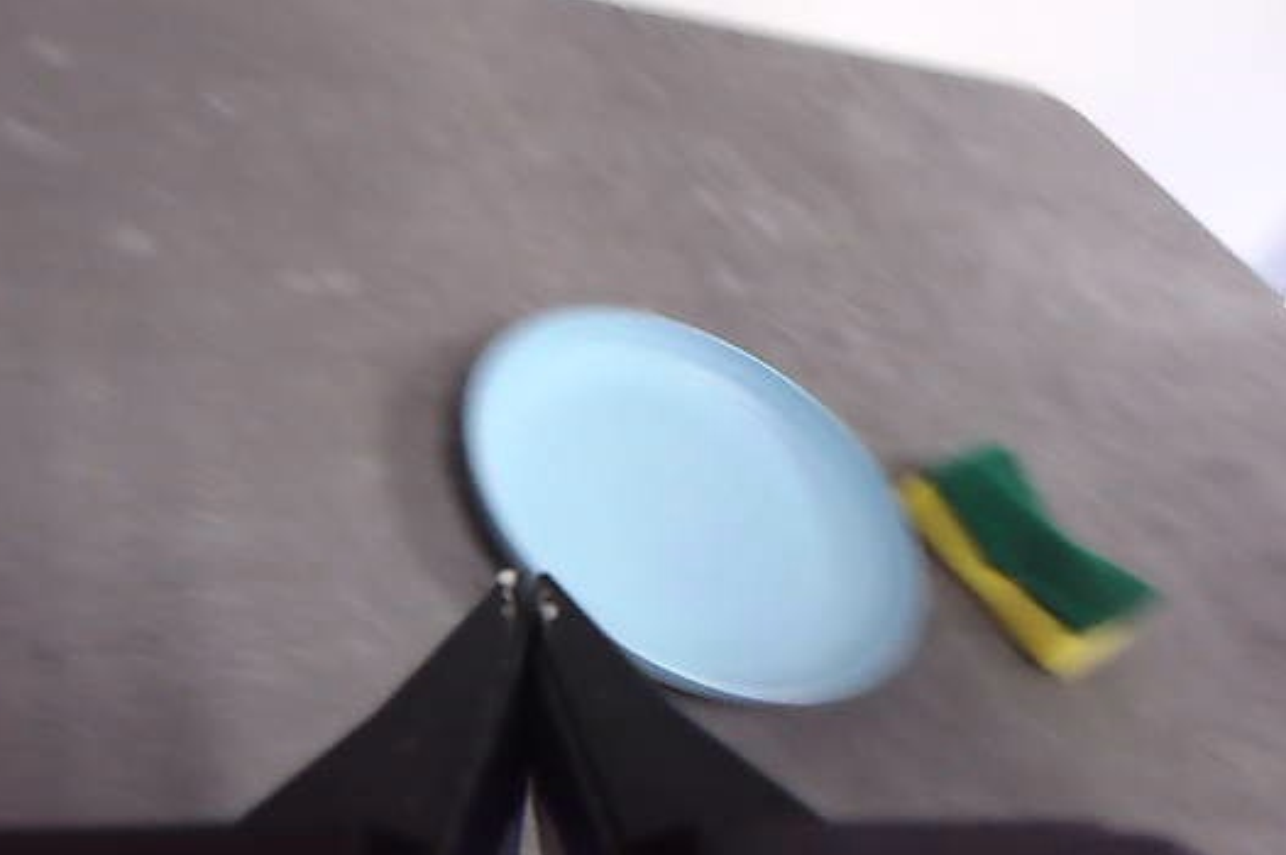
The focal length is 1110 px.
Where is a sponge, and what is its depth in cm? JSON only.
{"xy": [1023, 560], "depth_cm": 49.2}
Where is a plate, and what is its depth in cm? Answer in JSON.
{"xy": [693, 504], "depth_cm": 46.8}
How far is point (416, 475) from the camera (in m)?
0.426
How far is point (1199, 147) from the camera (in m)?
1.248
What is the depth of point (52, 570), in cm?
34.2
